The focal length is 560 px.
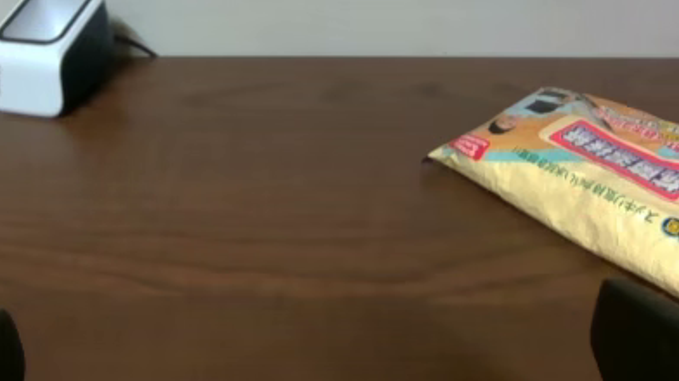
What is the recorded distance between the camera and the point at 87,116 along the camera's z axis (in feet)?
1.612

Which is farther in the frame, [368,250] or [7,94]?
[7,94]

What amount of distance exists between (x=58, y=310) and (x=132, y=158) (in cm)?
15.7

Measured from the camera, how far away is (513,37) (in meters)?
0.590

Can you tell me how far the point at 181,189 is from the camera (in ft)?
1.341

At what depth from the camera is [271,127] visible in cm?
48.4

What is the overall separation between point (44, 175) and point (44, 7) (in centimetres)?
18.3

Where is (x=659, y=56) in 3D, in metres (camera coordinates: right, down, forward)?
(0.332, -0.141, 0.604)

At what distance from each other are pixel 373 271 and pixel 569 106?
0.195m

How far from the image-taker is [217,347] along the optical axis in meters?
0.300

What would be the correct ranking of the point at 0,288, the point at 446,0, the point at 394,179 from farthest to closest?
the point at 446,0 > the point at 394,179 > the point at 0,288

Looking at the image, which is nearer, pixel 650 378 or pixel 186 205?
pixel 650 378

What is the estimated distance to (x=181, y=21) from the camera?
578 millimetres

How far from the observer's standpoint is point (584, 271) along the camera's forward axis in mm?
356

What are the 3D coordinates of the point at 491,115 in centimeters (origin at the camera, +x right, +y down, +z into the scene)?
(13.3, -6.8, 50.8)

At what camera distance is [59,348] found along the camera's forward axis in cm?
29.3

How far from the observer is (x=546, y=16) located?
577 millimetres

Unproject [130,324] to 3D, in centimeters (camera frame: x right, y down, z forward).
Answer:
(-11.5, 7.4, 30.8)

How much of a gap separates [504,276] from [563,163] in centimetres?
8.6

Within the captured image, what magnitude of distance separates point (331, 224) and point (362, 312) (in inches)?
3.08

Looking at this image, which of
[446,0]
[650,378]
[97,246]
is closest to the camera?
[650,378]

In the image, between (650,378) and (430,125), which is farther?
(430,125)

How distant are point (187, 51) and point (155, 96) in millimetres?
95
